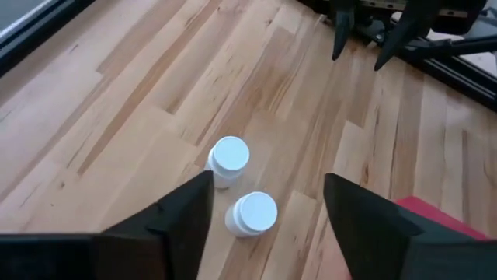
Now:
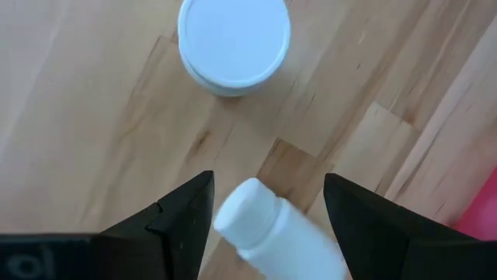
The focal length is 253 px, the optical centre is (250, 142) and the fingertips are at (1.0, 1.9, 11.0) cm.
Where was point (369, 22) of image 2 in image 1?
[290, 156]
